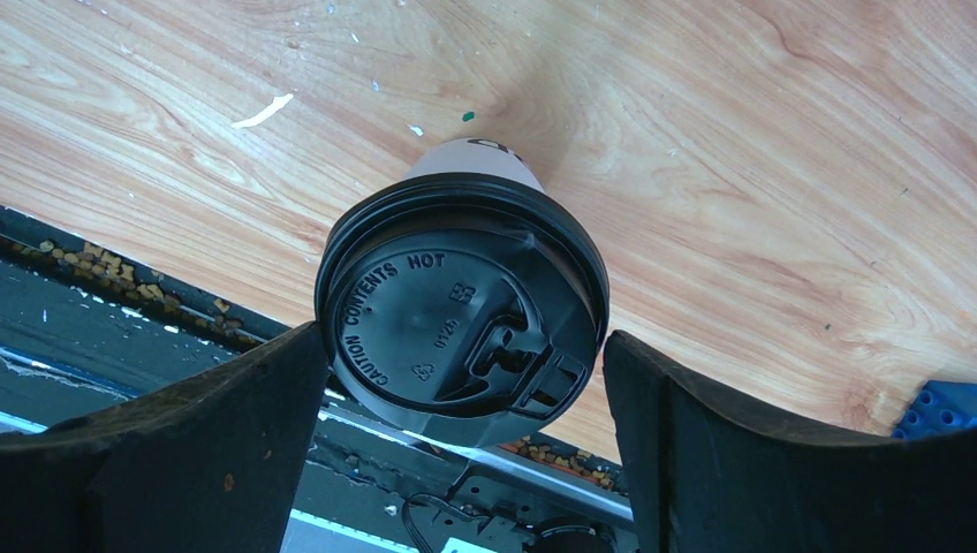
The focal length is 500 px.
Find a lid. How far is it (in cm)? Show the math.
Location: (462, 300)
Edge pixels: (322, 270), (599, 344)
Span in pixels = sqrt((599 - 322)**2 + (344 - 270)**2) = 287 px
Physical span ~ 8.0 cm
Depth = focal length * physical span / span in pixels = 500 * 8.0 / 287 = 13.9 cm
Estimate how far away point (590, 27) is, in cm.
21.1
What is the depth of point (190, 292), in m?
0.298
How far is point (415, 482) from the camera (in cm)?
34.7
